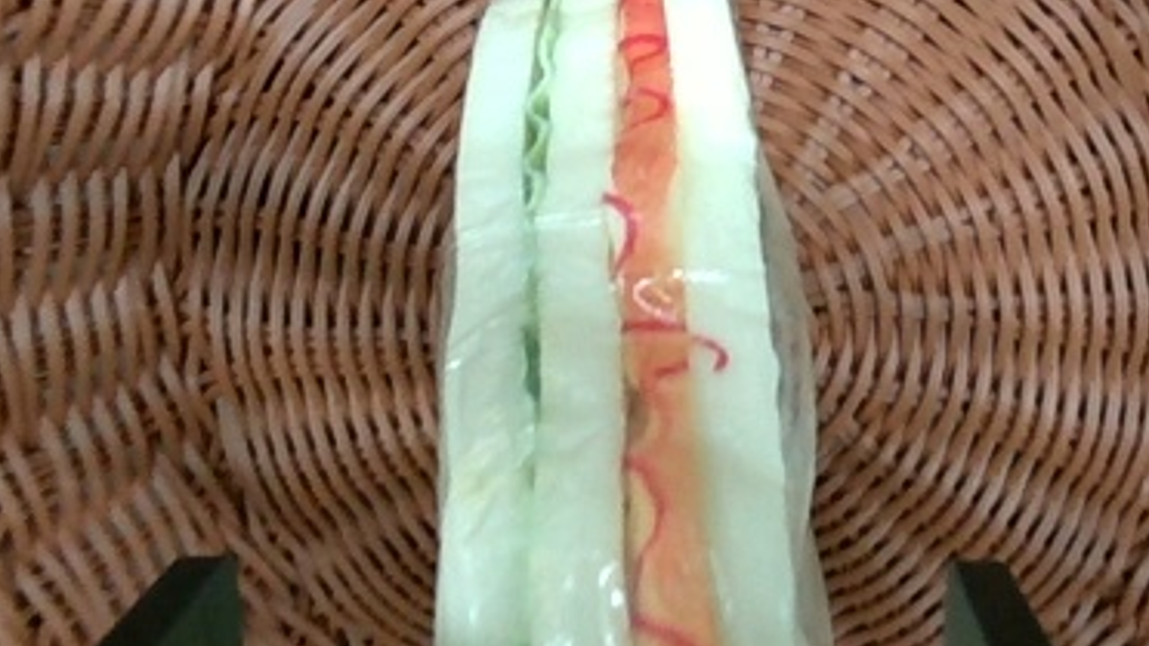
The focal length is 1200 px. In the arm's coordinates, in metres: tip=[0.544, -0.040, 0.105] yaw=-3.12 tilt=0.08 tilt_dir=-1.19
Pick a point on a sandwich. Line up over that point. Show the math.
Sandwich: pixel (619, 366)
Going straight down, the gripper lands at: (602, 579)
Error right in the image ≈ 0.003 m
Error up in the image ≈ 0.028 m
Image right, in the arm's axes = (cos(yaw), sin(yaw)) = (cos(-3.12), sin(-3.12)) = (-1.000, -0.022)
Image up, in the arm's axes = (-sin(yaw), cos(yaw)) = (0.022, -1.000)
Move = error right * image right + error up * image up = 0.003 * (-1.000, -0.022) + 0.028 * (0.022, -1.000) = (-0.002, -0.028) m
Target = tip + move = (0.544, -0.040) + (-0.002, -0.028) = (0.542, -0.068) m
Distance to move = sqrt((-0.002)^2 + (-0.028)^2) = 0.028 m
Already lined up (within 0.02 m)? 0.028 >= 0.02, so no
